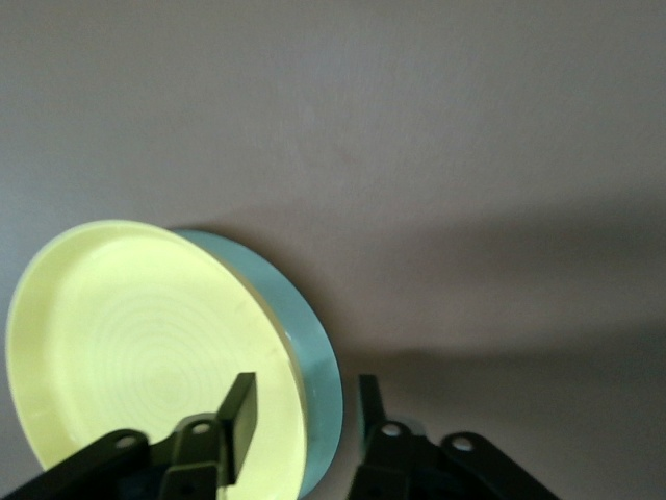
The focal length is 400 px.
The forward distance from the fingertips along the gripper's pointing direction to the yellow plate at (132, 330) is 8 cm.
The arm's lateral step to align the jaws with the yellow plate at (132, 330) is 11 cm to the left.
